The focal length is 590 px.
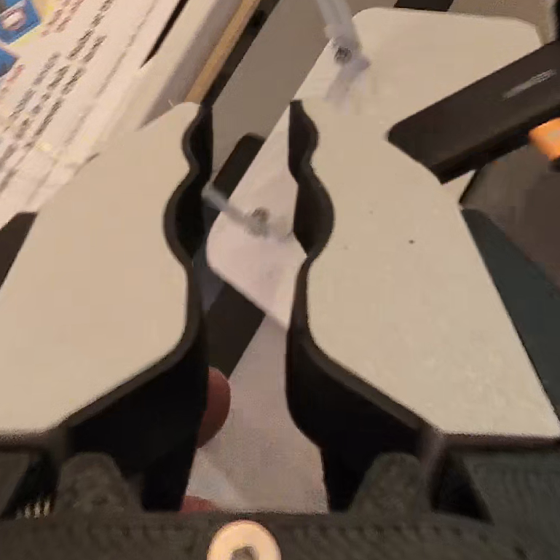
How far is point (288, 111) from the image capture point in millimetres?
429

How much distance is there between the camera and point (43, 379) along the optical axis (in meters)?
0.070

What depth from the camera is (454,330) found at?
7.8 cm

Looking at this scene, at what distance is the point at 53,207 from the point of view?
0.092m

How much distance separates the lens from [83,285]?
0.080 m

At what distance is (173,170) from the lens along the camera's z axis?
3.92 inches

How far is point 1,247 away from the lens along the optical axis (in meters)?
0.085

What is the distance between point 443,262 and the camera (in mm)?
86

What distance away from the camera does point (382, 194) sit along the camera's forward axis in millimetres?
97
